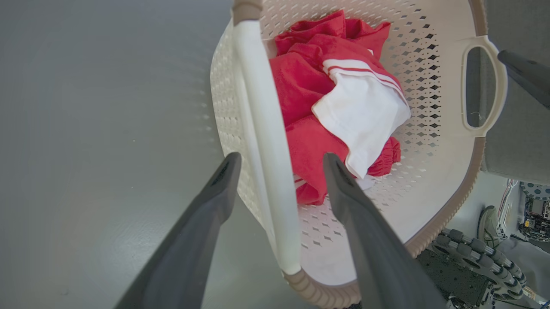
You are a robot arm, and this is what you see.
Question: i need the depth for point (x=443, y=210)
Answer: 194 millimetres

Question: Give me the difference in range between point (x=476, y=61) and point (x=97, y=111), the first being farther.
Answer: 126 millimetres

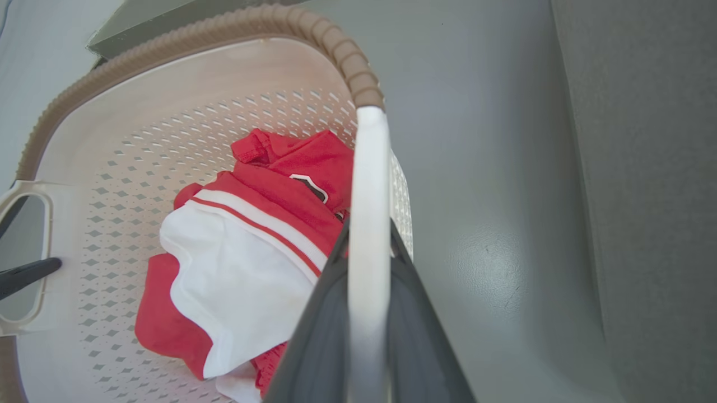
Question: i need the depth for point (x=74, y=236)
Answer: 215 millimetres

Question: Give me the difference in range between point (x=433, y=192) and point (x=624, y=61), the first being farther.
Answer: 227 millimetres

